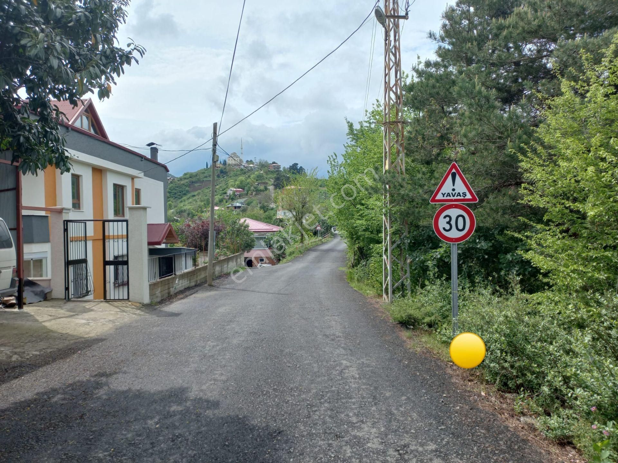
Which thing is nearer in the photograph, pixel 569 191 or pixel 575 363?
pixel 575 363

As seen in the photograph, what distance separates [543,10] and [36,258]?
14.9 m

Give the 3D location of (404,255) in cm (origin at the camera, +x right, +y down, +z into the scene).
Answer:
(267, 66, 1158)

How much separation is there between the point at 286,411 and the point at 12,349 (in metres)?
5.05

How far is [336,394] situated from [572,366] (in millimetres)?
2442

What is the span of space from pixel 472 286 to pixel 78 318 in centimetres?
879

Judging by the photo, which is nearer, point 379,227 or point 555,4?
point 555,4

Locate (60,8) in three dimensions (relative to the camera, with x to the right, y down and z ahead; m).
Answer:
(-3.28, -2.94, 5.48)

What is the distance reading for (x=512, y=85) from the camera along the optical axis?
9.85m

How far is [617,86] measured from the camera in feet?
25.1

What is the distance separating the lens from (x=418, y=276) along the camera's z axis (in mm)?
11695

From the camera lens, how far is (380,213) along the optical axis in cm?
1205

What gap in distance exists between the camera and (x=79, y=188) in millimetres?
15805

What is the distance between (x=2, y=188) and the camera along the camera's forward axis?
9.67 m

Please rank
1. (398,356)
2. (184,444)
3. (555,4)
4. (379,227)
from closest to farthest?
1. (184,444)
2. (398,356)
3. (555,4)
4. (379,227)

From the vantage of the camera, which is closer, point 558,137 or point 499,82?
point 558,137

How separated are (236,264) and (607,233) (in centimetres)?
2104

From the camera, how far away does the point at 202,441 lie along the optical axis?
3678 millimetres

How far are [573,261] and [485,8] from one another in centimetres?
785

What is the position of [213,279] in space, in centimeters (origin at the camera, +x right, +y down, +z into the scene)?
(-445, 223, 1939)

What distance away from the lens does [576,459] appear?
340 centimetres

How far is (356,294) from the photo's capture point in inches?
563

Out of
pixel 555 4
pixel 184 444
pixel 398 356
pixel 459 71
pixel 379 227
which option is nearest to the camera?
pixel 184 444
